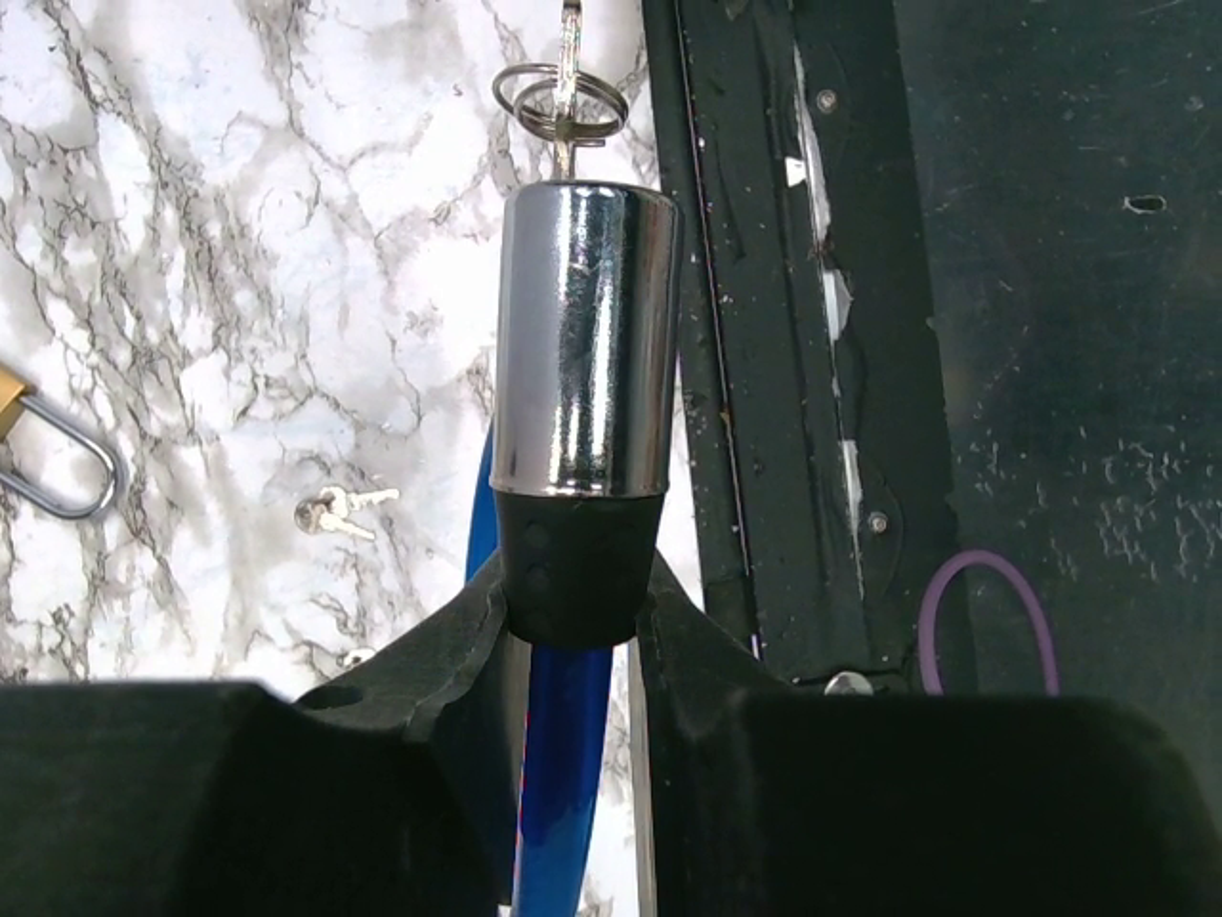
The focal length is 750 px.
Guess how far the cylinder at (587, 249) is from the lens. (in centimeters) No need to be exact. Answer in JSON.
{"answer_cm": 9}
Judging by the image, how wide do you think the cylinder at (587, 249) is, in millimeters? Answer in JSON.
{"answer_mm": 24}
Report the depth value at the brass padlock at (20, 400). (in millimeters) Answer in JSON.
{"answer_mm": 394}
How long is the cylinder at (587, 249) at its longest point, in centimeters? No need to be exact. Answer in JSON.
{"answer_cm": 4}
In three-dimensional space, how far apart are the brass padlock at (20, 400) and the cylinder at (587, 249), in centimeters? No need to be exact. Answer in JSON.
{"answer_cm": 44}
